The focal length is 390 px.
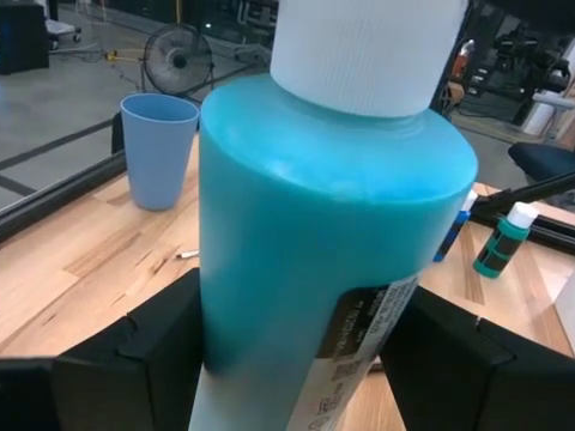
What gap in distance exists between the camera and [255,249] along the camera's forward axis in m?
0.06

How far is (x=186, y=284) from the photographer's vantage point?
90mm

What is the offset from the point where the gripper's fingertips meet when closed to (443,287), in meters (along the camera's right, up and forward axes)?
(0.183, -0.067, 0.366)

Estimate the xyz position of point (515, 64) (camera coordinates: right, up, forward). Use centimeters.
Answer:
(108.3, 72.2, 191.5)

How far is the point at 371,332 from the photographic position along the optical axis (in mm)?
73

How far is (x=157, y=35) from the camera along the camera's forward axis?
9.694ft

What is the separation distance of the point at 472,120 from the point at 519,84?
7.556 ft

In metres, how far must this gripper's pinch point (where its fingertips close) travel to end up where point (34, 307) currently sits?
0.30

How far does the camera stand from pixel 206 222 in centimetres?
6.8

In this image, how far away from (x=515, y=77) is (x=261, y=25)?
10.844ft

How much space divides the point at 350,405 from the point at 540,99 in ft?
7.42

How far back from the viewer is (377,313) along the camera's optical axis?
0.229 feet

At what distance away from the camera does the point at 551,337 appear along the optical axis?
1.458ft

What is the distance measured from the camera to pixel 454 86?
5.503 ft

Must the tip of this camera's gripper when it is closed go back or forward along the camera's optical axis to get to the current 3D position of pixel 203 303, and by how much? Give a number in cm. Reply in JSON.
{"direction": "back", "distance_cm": 2.7}

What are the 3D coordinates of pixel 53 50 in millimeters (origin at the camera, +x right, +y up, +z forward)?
(-2164, 1523, 3436)

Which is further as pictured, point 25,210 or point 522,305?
point 522,305

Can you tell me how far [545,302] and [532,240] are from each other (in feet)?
0.54

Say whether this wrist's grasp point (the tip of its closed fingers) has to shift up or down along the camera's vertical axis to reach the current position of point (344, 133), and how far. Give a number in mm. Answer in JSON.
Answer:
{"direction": "up", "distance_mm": 32}

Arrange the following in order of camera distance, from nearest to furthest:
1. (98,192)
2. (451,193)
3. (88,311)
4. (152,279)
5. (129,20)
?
(451,193) < (88,311) < (152,279) < (98,192) < (129,20)

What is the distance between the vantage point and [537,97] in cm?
203.9

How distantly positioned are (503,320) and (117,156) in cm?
52.7

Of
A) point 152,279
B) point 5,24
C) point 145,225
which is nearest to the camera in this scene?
point 152,279

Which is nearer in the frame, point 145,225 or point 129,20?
point 145,225

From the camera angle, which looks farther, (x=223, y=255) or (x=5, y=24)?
(x=5, y=24)

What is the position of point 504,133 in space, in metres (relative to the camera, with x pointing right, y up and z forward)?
(2.074, 0.785, 3.842)

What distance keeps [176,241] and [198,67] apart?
10.022 feet
